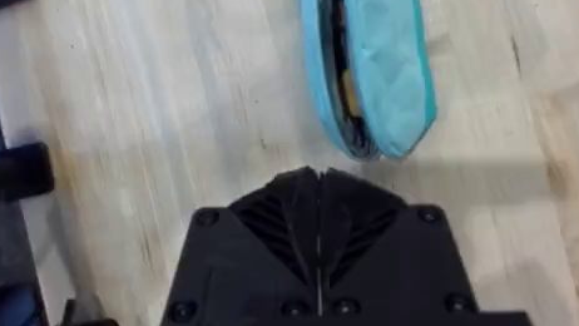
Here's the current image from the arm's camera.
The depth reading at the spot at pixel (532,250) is 34.5 cm.
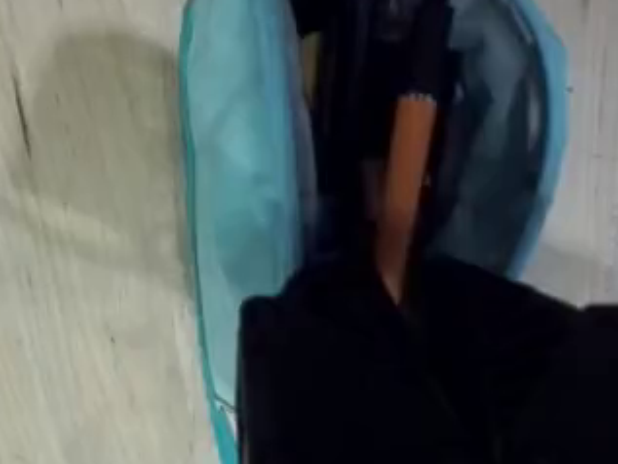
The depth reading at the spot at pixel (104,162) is 26.8 cm.
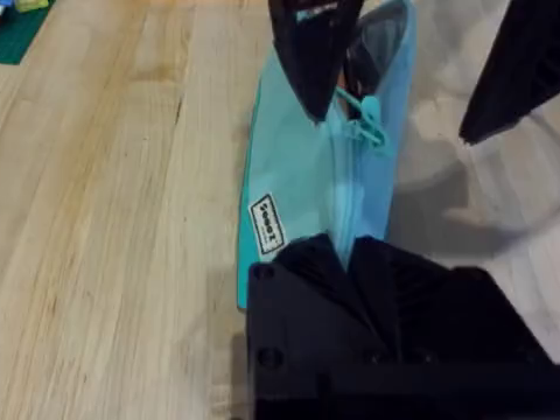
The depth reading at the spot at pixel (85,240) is 27.3 cm.
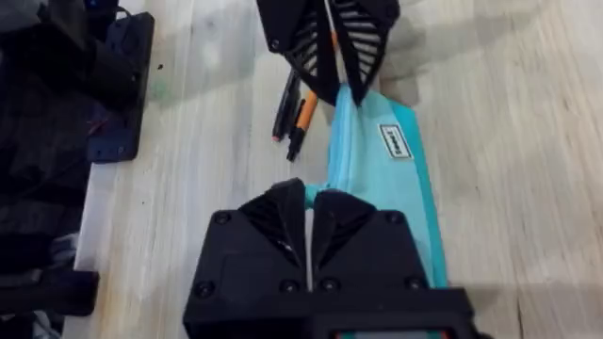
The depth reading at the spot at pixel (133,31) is 45.0 cm.
